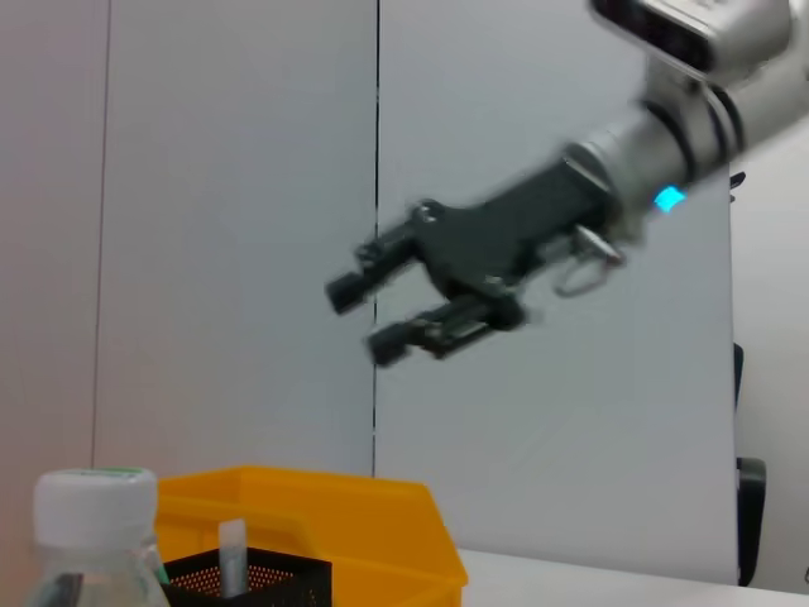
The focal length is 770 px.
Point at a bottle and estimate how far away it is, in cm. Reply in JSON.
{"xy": [94, 515], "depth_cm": 20.7}
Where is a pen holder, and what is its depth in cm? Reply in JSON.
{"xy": [195, 576], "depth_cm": 40.0}
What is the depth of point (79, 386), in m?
0.59
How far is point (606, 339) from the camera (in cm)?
81.9
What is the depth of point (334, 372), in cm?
86.9
